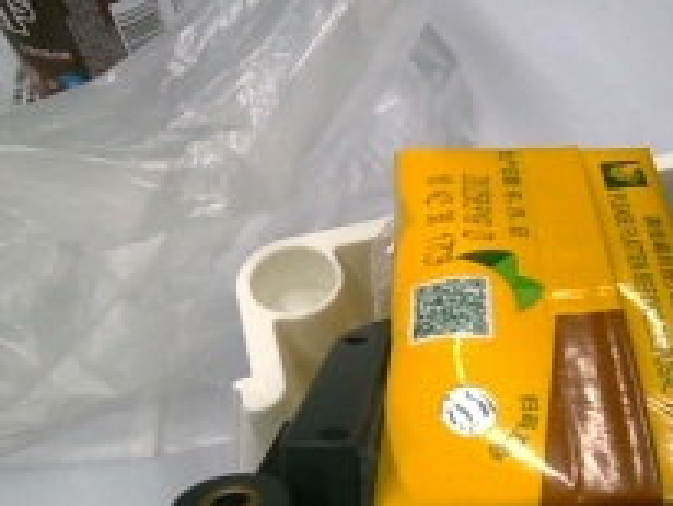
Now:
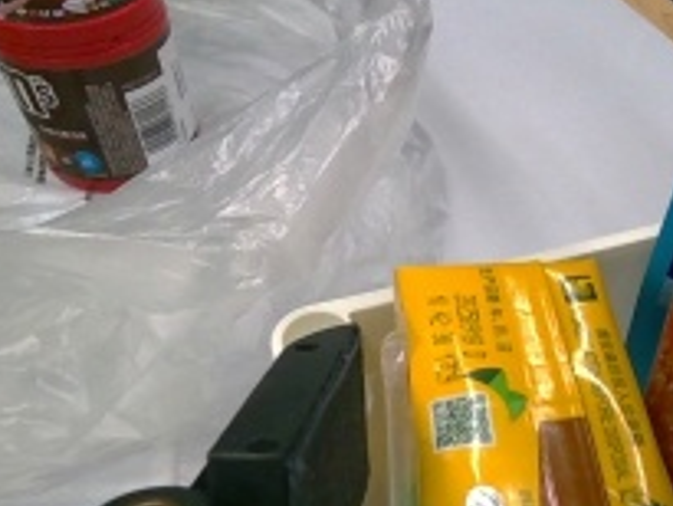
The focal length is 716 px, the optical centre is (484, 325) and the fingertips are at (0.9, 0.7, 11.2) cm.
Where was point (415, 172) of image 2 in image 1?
[435, 94]
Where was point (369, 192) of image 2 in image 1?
[373, 108]
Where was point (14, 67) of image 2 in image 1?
out of view
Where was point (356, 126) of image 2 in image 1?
[342, 12]
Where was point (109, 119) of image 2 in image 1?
[94, 36]
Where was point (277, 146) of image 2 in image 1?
[244, 39]
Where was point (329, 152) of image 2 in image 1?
[308, 45]
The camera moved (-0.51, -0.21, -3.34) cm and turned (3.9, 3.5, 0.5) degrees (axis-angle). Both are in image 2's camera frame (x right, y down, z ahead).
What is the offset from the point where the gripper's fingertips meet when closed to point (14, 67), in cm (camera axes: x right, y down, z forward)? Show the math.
In image 1: out of view, so can't triangulate
Depth ≈ 25.9 cm
Right of the camera ≈ -17.2 cm
Down from the camera ≈ -9.4 cm
Offset = (right, down, depth) − fingertips = (-17.2, -9.4, 25.9) − (0.9, 0.7, 11.2) = (-18.1, -10.1, 14.7) cm
Between the fingers? no
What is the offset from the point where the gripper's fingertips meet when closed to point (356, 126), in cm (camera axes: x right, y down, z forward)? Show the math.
In image 1: (342, 12)
Lens distortion: small
With the camera's turn undone = (342, 12) rotated by (-3.9, -3.5, -0.5) degrees = (298, 66)
Shift in y = 66 − 126 = -60 px
Pixels from centre = 66 − 325 = -259 px
Depth = (focal length × move down − pixels from centre × move ahead) ÷ shift = (716 × (-0.21) − (-259) × (-3.34)) ÷ (-60) = (-150.36 − 865.06) ÷ (-60) = -1015.42 ÷ (-60) = 16.9 cm
Right of the camera = (x − centre x) × depth ÷ focal length = (356 − 484) × 16.9 ÷ 716 = -3.0 cm
Down from the camera = (y − centre y) × depth ÷ focal length = (126 − 325) × 16.9 ÷ 716 = -4.7 cm
Offset = (right, down, depth) − fingertips = (-3.0, -4.7, 16.9) − (0.9, 0.7, 11.2) = (-3.9, -5.4, 5.7) cm
Between the fingers? no
